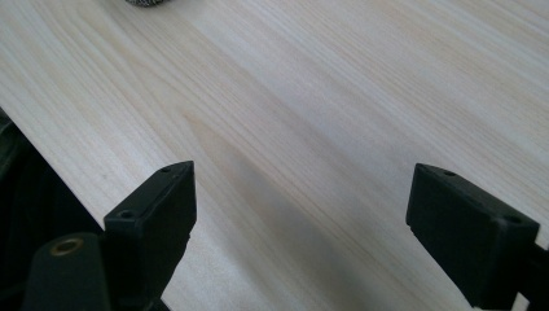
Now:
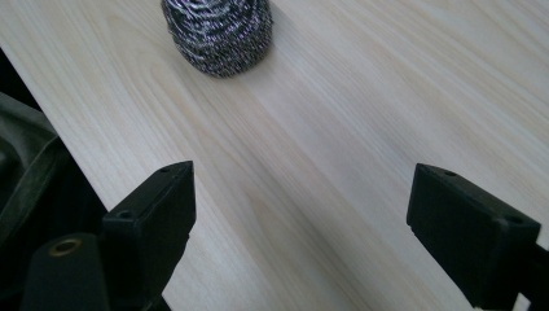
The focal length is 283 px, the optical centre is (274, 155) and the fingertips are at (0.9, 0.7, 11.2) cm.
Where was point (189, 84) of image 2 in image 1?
[118, 17]
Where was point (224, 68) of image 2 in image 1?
out of view
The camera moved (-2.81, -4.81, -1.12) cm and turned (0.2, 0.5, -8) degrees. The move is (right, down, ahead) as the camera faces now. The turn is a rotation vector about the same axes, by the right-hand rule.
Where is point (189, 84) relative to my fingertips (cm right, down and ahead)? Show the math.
In image 1: (118, 17)
Lens distortion: small
Corrected for the turn = (118, 17) rotated by (-0.2, -0.5, 8) degrees = (136, -3)
Disparity in y = -3 - 84 = -87 px
Pixels from centre = -3 - 155 = -158 px
Depth = (focal length * move down - pixels from centre * move ahead) / disparity = (283 * (-4.81) - (-158) * (-1.12)) / (-87) = (-1361.23 - 176.96) / (-87) = -1538.19 / (-87) = 17.7 cm
Right of the camera = (x - centre x) * depth / focal length = (189 - 274) * 17.7 / 283 = -5.3 cm
Down from the camera = (y - centre y) * depth / focal length = (84 - 155) * 17.7 / 283 = -4.4 cm
From the fingertips = (right, down, depth) - fingertips = (-5.3, -4.4, 17.7) - (0.9, 0.7, 11.2) = (-6.2, -5.1, 6.5) cm
Would closing now pinch that exact spot? no
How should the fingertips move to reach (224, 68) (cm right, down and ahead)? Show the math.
In image 1: out of view, so can't triangulate
Depth by eye ~ 15.9 cm
Right of the camera = (x - centre x) * depth / focal length = (224 - 274) * 15.9 / 283 = -2.8 cm
Down from the camera = (y - centre y) * depth / focal length = (68 - 155) * 15.9 / 283 = -4.9 cm
From the fingertips = (right, down, depth) - fingertips = (-2.8, -4.9, 15.9) - (0.9, 0.7, 11.2) = (-3.7, -5.6, 4.7) cm
Would closing now pinch that exact spot? no
